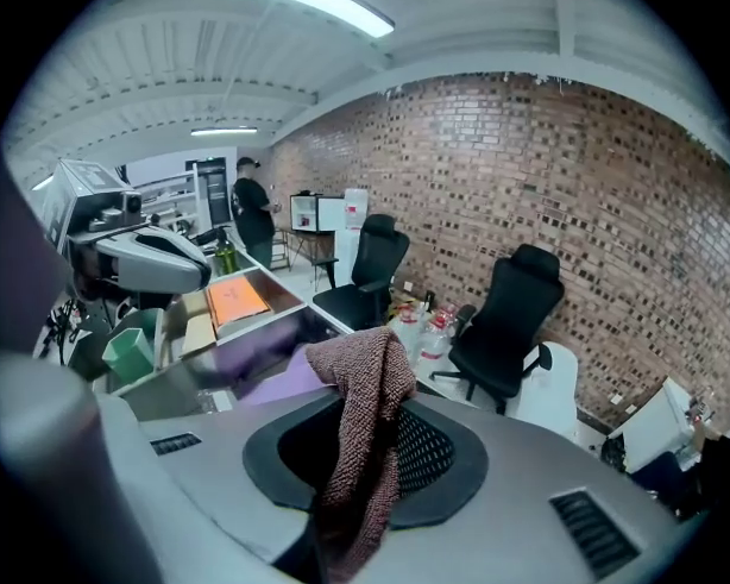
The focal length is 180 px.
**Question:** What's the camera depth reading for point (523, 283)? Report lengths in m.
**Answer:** 1.30 meters

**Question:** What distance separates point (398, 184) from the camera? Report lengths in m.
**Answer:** 2.19 meters

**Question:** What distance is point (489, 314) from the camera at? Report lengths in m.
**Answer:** 1.56 meters

